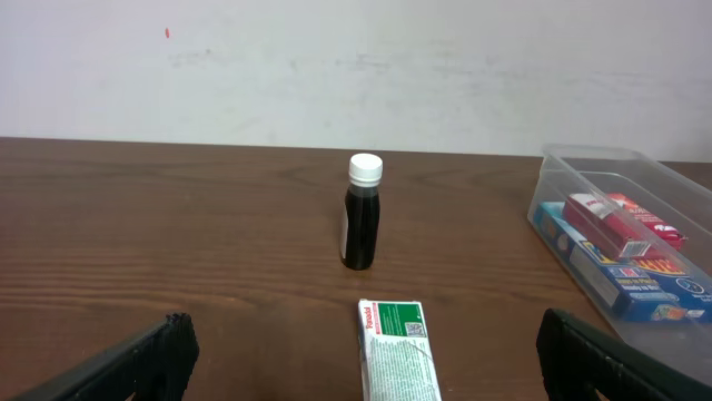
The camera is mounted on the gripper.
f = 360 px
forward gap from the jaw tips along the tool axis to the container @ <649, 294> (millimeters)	171
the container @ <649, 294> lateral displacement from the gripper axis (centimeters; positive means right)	25.1
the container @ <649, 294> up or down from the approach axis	down
